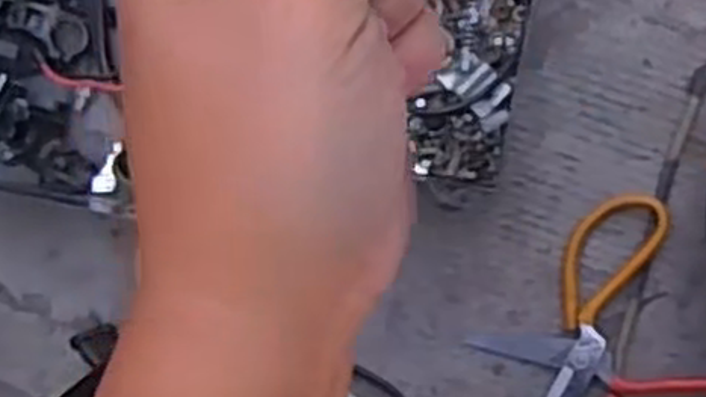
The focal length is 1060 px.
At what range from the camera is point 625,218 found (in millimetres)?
738

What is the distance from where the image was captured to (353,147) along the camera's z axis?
0.201 metres

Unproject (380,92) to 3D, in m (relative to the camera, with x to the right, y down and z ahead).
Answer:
(0.005, -0.020, 0.204)

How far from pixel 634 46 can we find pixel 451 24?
0.129 m

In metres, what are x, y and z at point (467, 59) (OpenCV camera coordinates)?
(0.080, -0.096, 0.734)

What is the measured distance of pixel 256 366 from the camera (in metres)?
0.219

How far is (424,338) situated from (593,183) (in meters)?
0.167

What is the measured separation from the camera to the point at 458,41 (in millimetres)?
739

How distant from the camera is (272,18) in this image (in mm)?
195

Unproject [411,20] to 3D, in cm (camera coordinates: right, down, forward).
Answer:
(1.4, -4.1, 24.5)

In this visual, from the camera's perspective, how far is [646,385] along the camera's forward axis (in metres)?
0.736

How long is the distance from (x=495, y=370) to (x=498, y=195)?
0.421 feet

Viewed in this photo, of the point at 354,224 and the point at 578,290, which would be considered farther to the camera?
the point at 578,290

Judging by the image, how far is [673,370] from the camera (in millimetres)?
737

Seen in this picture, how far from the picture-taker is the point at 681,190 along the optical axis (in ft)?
2.411

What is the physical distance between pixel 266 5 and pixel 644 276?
592 millimetres

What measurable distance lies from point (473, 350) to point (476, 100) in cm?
18.3

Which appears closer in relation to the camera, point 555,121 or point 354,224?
point 354,224

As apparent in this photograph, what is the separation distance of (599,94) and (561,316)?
16.0cm

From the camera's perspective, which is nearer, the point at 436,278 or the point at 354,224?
the point at 354,224

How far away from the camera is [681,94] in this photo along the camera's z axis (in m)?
0.735
